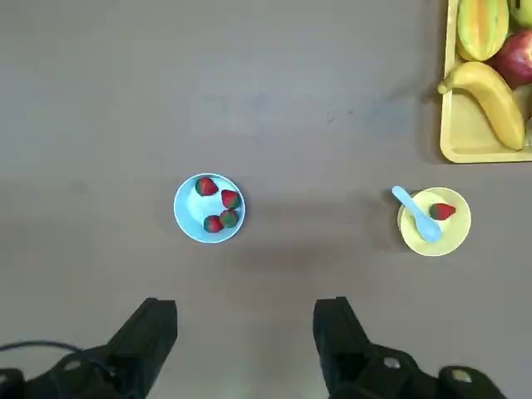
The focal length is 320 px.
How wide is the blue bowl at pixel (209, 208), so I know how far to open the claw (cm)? 12.1
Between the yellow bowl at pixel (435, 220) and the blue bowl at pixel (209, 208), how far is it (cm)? 40.2
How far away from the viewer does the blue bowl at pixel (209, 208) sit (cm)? 57.6
